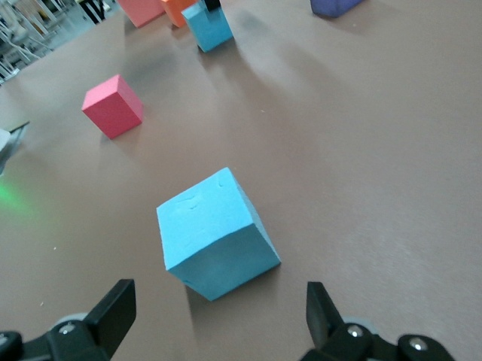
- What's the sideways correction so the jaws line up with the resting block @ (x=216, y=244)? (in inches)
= 0.2 to the left
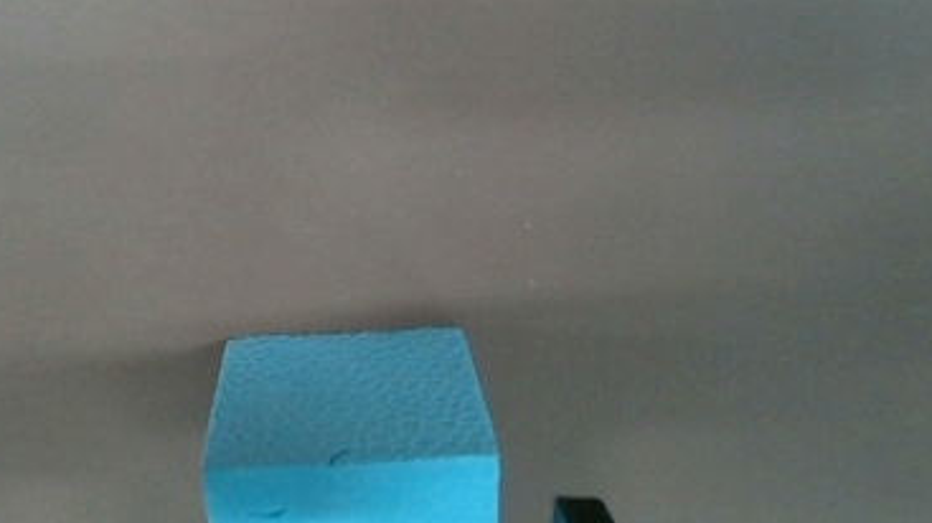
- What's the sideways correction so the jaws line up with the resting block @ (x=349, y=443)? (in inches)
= 0.5 to the right
